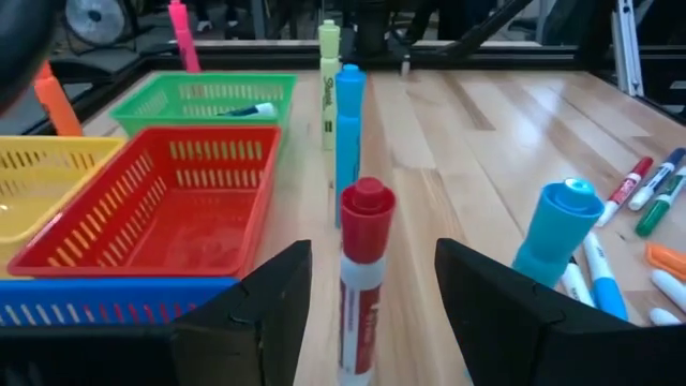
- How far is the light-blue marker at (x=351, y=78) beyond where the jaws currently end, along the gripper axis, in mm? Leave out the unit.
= 117
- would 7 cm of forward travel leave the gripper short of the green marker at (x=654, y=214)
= Yes.
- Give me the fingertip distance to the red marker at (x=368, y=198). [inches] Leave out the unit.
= 0.7
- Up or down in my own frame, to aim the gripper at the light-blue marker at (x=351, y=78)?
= up
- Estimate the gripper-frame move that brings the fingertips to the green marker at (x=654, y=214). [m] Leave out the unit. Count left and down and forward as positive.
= (-0.232, 0.050, 0.152)
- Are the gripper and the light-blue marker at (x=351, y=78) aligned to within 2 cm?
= No.
